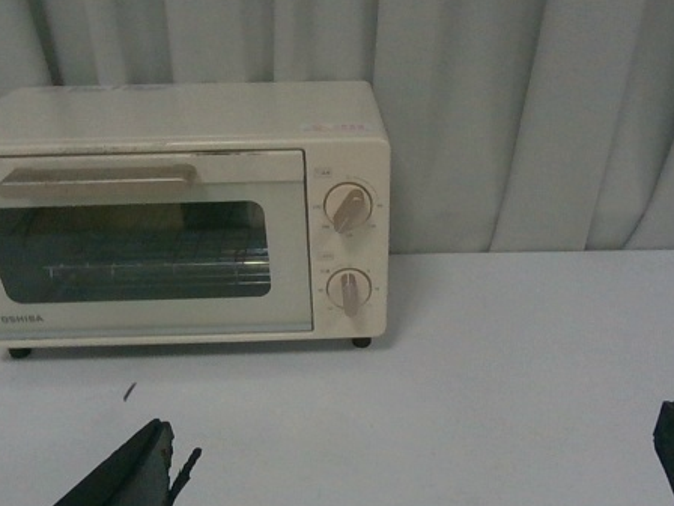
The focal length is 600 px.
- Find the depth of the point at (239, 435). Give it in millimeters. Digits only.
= 456
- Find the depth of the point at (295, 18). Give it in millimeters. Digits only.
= 565
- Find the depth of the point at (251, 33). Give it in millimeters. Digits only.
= 576
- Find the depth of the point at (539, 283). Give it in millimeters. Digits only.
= 671
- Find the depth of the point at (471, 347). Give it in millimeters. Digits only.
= 559
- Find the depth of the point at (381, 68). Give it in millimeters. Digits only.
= 586
